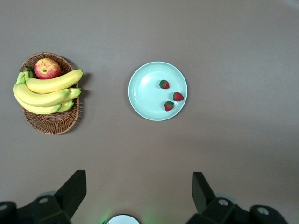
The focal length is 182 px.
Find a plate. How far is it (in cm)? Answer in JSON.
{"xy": [146, 93], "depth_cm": 62.9}
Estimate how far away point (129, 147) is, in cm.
67.1
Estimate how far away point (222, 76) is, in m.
0.622
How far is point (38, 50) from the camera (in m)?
0.621
